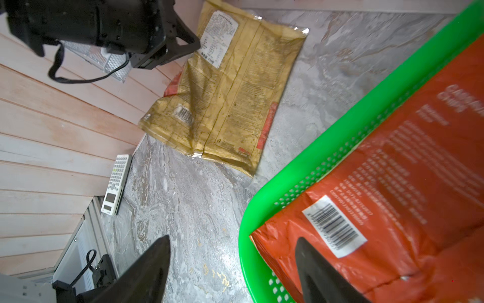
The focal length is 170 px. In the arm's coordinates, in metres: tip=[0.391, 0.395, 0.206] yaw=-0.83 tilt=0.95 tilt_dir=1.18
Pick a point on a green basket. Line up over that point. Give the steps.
Green basket: at (318, 159)
Spot straight below the gripper: (283, 234)
Offset right in the picture ≈ 0.044 m
Offset up in the picture ≈ 0.067 m
Picture right, in the arm's axes = (cos(yaw), sin(yaw)) = (cos(-0.83), sin(-0.83)) = (0.675, -0.738)
Picture up, in the arm's axes = (-sin(yaw), cos(yaw)) = (0.738, 0.675)
Move = offset right × picture right + offset up × picture up = 0.044 × (0.675, -0.738) + 0.067 × (0.738, 0.675) = (0.079, 0.013) m
New position = tip + move = (0.391, 0.395) + (0.079, 0.013) = (0.470, 0.408) m
Length of the move = √(0.079² + 0.013²) = 0.080 m
Lined up already (within 0.02 m)? 0.080 ≥ 0.02, so no
